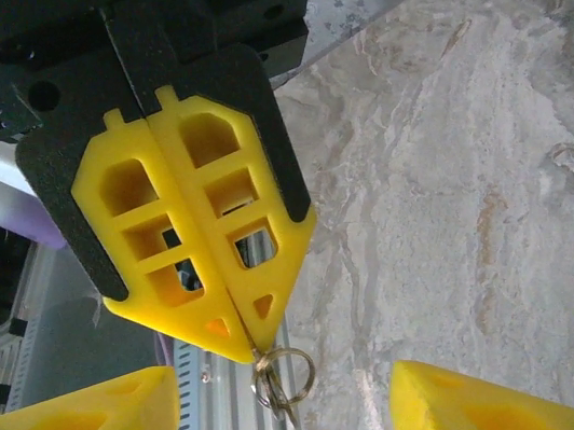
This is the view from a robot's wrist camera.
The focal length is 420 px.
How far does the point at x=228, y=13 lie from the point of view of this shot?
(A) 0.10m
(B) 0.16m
A
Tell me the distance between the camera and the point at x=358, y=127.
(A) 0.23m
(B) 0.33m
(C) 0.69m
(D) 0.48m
D
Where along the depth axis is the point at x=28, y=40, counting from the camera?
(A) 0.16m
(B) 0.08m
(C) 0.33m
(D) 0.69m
B
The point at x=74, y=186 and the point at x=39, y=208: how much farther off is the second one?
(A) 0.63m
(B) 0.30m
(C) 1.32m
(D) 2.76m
A
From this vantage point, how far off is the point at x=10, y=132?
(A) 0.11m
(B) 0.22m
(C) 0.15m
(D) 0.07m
A
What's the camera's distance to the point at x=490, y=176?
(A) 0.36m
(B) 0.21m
A
